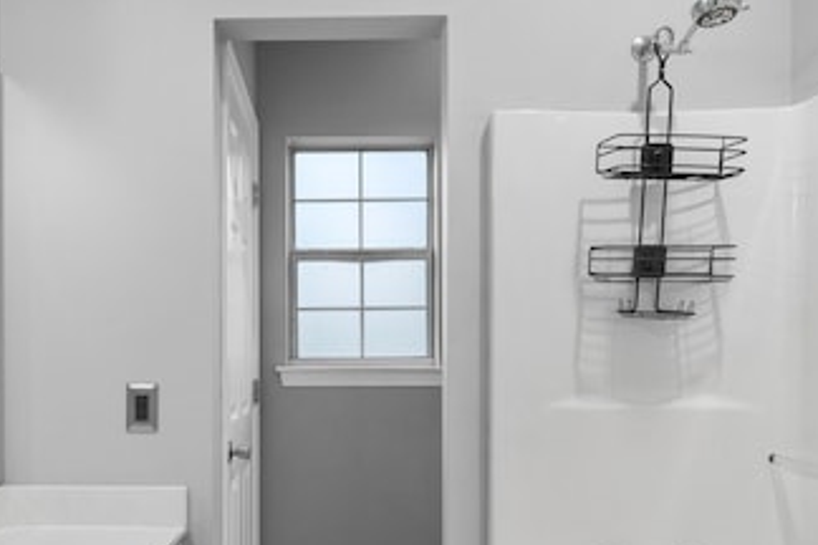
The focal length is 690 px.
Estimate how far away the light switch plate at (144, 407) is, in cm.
189.2
